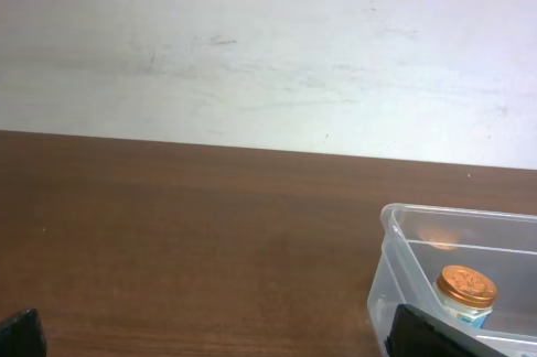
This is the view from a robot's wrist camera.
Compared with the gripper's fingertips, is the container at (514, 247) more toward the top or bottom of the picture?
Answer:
top
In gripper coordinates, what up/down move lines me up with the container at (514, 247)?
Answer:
down: 9.3 centimeters
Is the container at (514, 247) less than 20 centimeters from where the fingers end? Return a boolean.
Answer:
false
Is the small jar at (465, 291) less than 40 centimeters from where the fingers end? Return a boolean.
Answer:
true
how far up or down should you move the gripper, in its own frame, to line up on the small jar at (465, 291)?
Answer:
down: 11.9 centimeters
